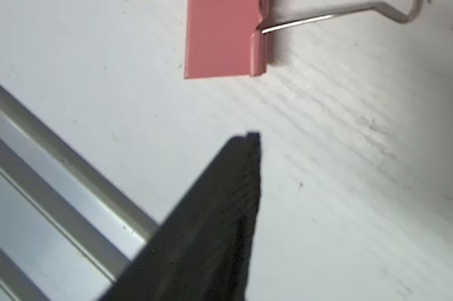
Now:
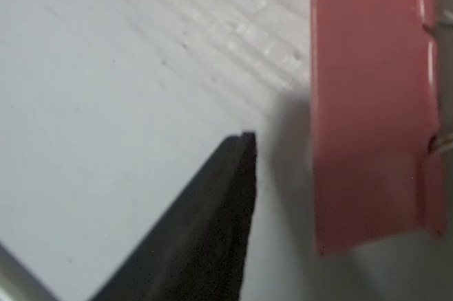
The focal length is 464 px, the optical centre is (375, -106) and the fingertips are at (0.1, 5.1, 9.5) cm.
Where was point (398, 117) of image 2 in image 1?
[237, 11]
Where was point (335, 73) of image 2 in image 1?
out of view
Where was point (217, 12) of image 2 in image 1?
out of view
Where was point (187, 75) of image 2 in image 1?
[137, 5]
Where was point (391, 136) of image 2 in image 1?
[233, 22]
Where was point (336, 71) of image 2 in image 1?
out of view
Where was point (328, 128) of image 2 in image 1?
[199, 17]
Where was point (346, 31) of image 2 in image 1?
out of view
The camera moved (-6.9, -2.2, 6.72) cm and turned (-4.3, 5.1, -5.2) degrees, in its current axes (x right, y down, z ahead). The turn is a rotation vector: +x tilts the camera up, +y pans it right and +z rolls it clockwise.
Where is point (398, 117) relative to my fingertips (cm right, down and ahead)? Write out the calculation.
Match in image 1: (237, 11)
Lens distortion: small
Corrected for the turn = (237, 11) rotated by (4.3, -5.1, 5.2) degrees = (184, -37)
Disparity in x = 184 - 398 = -214 px
Pixels from centre = 184 - 375 = -191 px
Depth = (focal length × move right - pixels from centre × move ahead) / disparity = (464 × (-6.9) - (-191) × 6.72) / (-214) = (-3201.6 - (-1283.52)) / (-214) = -1918.08 / (-214) = 9.0 cm
Right of the camera ≈ 0.4 cm
Down from the camera ≈ 4.0 cm
Offset = (right, down, depth) - fingertips = (0.4, 4.0, 9.0) - (0.1, 5.1, 9.5) = (0.3, -1.1, -0.5) cm
Would the fingertips close on that exact spot? maybe
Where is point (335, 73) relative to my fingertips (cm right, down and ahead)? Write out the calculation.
Match in image 1: out of view, so can't triangulate
Estimated depth ≈ 9.1 cm
Right of the camera ≈ -0.8 cm
Down from the camera ≈ 3.3 cm
Offset = (right, down, depth) - fingertips = (-0.8, 3.3, 9.1) - (0.1, 5.1, 9.5) = (-0.9, -1.8, -0.4) cm
Would the fingertips close on that exact spot? maybe
